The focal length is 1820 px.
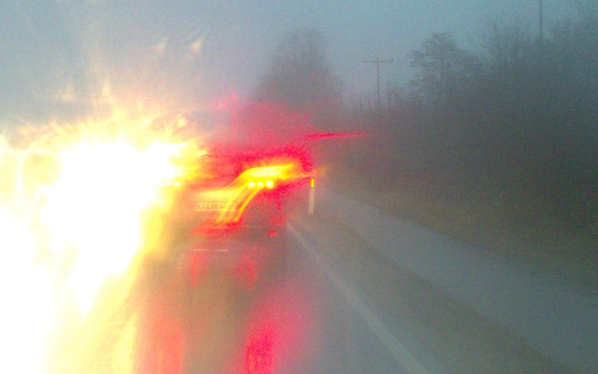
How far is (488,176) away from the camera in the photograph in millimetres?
48844

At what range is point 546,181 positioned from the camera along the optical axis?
35.4m

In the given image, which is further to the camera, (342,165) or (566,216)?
(342,165)

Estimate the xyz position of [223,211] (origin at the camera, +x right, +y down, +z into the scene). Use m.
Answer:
(-0.87, 0.29, 21.05)

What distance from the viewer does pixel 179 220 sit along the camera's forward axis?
21.2 m

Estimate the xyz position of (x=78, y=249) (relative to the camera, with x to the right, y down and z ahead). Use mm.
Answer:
(-2547, 713, 20970)

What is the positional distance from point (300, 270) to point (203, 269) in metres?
1.13

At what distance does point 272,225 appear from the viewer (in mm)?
21043

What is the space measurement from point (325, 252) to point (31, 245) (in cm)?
567

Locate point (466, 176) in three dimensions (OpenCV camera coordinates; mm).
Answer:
(4904, -294, 53484)

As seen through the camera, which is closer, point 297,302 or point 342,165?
point 297,302

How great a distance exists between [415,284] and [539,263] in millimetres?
6343

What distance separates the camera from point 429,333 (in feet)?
51.7

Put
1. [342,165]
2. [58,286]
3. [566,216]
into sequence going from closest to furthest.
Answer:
[58,286] → [566,216] → [342,165]

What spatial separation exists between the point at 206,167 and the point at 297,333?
2.17 meters

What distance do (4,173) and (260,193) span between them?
5.44 meters

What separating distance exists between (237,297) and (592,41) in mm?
28806

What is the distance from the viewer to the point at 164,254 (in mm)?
21071

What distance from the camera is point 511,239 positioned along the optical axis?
3380 centimetres

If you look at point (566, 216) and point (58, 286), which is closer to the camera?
point (58, 286)

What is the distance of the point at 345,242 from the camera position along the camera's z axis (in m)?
21.1

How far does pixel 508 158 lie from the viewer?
43.8 meters

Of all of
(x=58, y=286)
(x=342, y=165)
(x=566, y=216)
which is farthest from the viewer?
(x=342, y=165)
